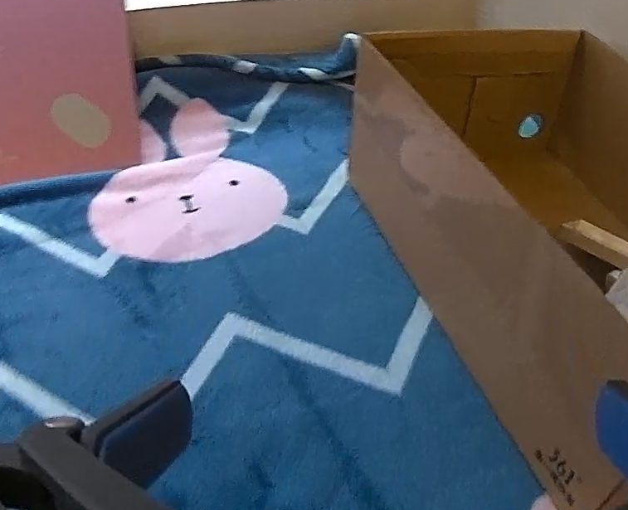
Of the two, the spot at [472, 16] and the spot at [296, 191], which one is farther back? Answer in a sentence.
Comparing the spot at [296, 191] and the spot at [472, 16], the more distant object is the spot at [472, 16].
Which of the spot at [454, 504] and the spot at [260, 212] is the camera farther from? Answer in a sentence.
Between the spot at [454, 504] and the spot at [260, 212], the more distant from the lens is the spot at [260, 212].
At what distance from the camera does the spot at [289, 115] appear? Answer in a sentence.
The depth of the spot at [289, 115] is 580mm.
Distance from the spot at [54, 454] to the spot at [55, 471]? Answer in a sentence.
A string stretched from the spot at [55, 471] to the spot at [54, 454] would measure 6mm.
Camera distance of the spot at [54, 454]? Answer in a sentence.
Relative to the camera, the spot at [54, 454] sits at a depth of 89mm.
For this image, determine the depth of the spot at [55, 471]. Answer in a sentence.
The camera depth at the spot at [55, 471] is 83mm.
